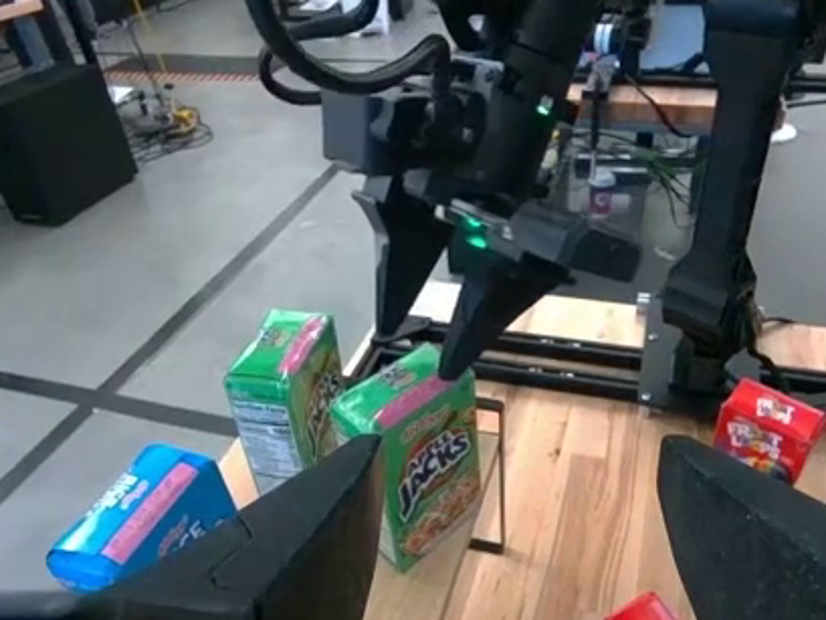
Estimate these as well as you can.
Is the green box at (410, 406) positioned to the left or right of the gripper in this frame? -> left
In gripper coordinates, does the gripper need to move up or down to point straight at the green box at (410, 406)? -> down
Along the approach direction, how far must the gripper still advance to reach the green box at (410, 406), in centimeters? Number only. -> 21.8
